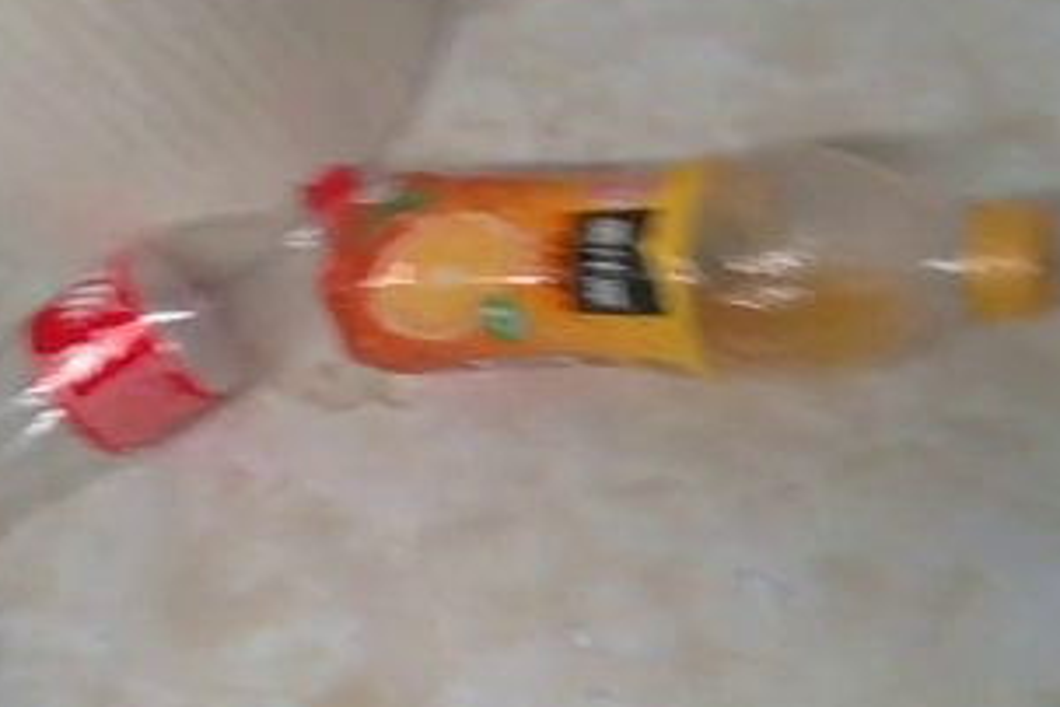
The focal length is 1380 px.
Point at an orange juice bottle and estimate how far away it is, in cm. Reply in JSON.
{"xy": [806, 253], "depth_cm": 36.0}
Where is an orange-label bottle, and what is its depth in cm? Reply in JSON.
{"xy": [456, 267], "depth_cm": 40.0}
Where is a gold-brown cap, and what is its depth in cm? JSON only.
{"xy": [1009, 278], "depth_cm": 32.8}
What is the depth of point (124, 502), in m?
0.505
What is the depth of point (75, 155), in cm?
45.7
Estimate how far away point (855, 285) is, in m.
0.357
